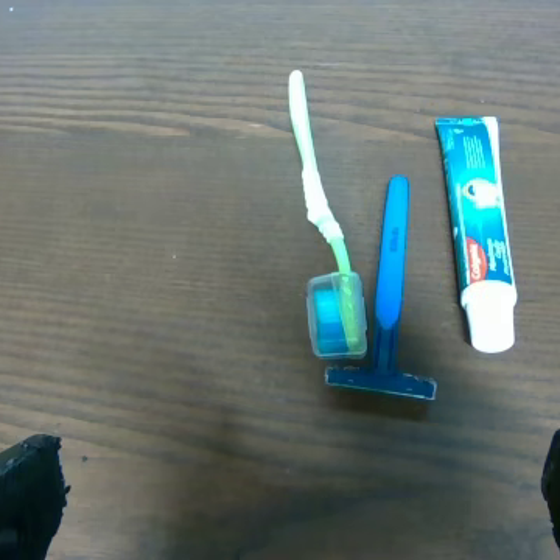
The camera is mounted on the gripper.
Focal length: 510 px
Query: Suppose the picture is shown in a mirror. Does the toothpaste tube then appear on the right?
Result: no
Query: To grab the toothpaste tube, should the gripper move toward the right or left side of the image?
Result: right
